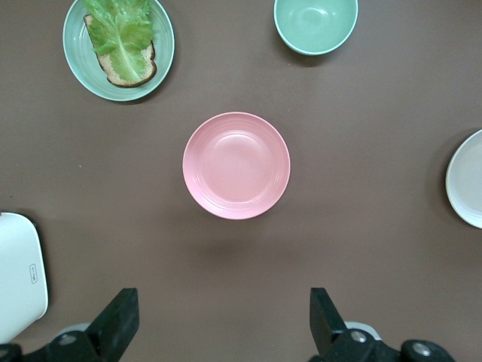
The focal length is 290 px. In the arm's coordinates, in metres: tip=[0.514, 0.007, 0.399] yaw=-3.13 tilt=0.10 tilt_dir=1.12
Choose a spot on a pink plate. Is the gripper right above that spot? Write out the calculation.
Pink plate: pixel (236, 156)
Spot straight below the gripper: (247, 179)
Error right in the picture ~ -0.020 m
Error up in the picture ~ 0.043 m
Picture right, in the arm's axes = (cos(yaw), sin(yaw)) = (cos(-3.13), sin(-3.13)) = (-1.000, -0.012)
Picture up, in the arm's axes = (-sin(yaw), cos(yaw)) = (0.012, -1.000)
Move = error right * picture right + error up * picture up = -0.020 * (-1.000, -0.012) + 0.043 * (0.012, -1.000) = (0.021, -0.043) m
Goal = tip + move = (0.514, 0.007) + (0.021, -0.043) = (0.535, -0.036) m
Length of the move = sqrt(0.021**2 + (-0.043)**2) = 0.048 m
Lined up (within 0.02 m)? 0.048 >= 0.02, so no
